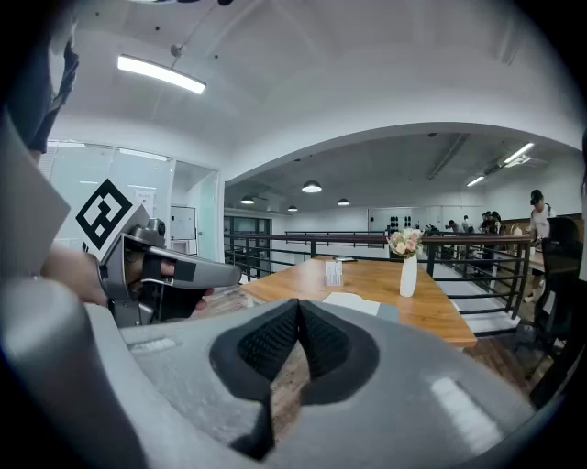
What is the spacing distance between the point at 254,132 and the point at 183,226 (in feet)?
10.085

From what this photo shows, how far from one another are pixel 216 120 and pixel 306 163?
9.082 ft

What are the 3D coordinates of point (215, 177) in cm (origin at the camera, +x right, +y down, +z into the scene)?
(-174.2, -118.4, 266.1)

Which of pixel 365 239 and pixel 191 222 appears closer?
pixel 365 239

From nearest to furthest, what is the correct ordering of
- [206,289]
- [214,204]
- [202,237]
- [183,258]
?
[183,258], [206,289], [214,204], [202,237]

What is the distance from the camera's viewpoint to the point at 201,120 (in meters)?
1.897

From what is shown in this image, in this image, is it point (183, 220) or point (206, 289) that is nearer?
point (206, 289)

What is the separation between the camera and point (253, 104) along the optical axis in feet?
5.829

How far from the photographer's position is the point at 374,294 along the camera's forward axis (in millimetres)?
580

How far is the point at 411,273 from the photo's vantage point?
0.506 m

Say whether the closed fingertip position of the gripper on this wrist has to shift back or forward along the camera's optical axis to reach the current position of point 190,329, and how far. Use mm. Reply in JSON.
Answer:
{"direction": "back", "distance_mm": 57}

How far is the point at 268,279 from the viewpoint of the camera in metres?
0.822

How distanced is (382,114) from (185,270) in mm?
2015

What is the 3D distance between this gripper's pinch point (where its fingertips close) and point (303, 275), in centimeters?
83.3

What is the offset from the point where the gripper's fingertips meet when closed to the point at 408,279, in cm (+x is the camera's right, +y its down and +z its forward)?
(51.9, 16.7, 40.6)

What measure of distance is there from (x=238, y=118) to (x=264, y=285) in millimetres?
2872

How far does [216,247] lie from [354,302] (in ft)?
9.377

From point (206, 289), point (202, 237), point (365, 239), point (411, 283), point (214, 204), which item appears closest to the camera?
point (206, 289)

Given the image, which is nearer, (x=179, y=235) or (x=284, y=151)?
(x=284, y=151)

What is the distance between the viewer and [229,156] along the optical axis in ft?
9.144

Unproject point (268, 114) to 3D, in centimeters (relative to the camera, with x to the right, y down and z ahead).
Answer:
(-49.0, -205.5, 199.3)

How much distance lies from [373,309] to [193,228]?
441.2 centimetres

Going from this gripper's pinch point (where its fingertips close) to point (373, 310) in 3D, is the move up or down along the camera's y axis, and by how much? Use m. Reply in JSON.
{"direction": "down", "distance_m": 0.248}

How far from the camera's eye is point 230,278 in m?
0.148

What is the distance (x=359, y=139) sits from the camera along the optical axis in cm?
141.8

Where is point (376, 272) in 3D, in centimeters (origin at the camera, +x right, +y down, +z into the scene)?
(57.2, 29.3, 88.8)

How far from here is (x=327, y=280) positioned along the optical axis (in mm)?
722
